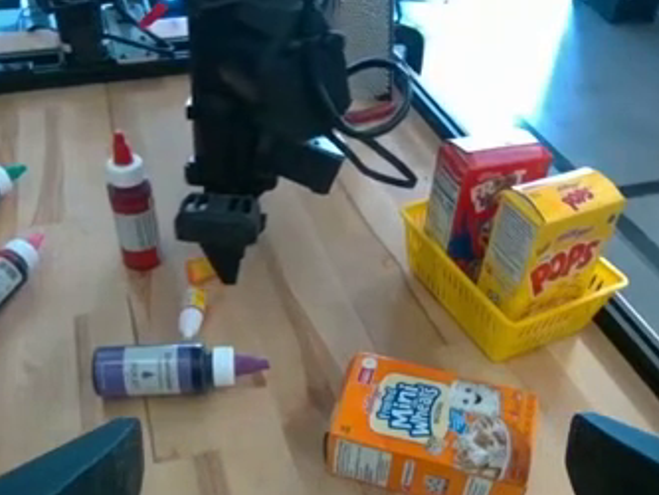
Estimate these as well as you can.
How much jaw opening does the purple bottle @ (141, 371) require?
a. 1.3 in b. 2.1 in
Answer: a
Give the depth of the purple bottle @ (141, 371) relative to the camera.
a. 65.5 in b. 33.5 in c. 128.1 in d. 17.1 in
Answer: d
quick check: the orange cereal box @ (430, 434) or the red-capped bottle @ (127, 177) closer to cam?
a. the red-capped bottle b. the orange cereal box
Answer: b
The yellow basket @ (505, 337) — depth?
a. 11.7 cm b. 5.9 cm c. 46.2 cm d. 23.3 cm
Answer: c
